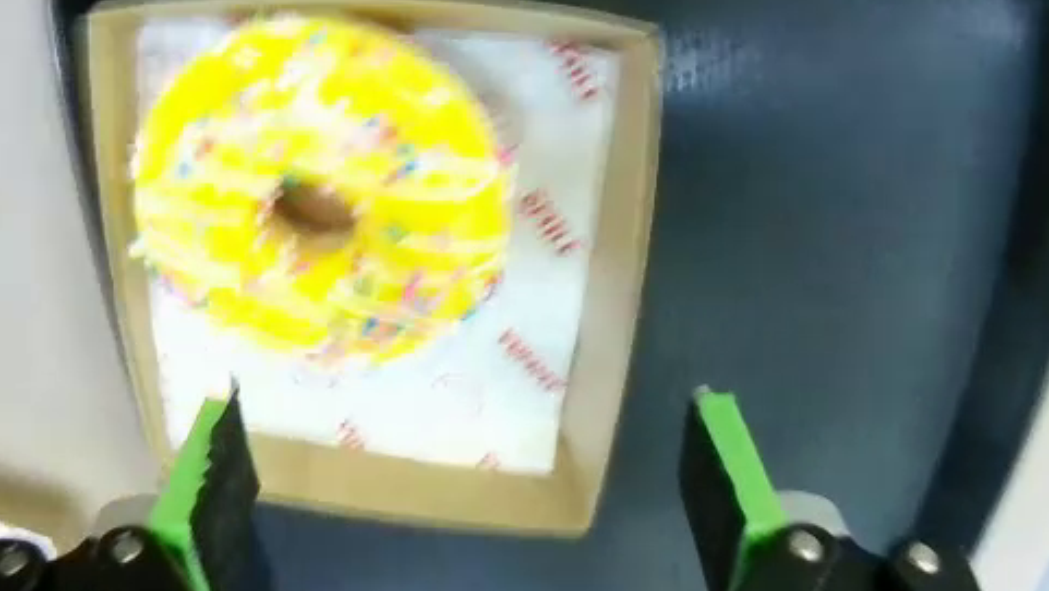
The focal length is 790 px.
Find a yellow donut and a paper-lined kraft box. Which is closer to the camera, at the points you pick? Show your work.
Yellow donut: pixel (326, 184), depth ≈ 17.9 cm
Paper-lined kraft box: pixel (350, 483), depth ≈ 22.7 cm
Compare the depths: 17.9 < 22.7
Closer: yellow donut
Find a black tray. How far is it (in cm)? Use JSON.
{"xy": [893, 46], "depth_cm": 18.8}
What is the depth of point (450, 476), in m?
0.229
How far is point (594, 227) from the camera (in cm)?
20.2
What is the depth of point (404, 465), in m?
0.232
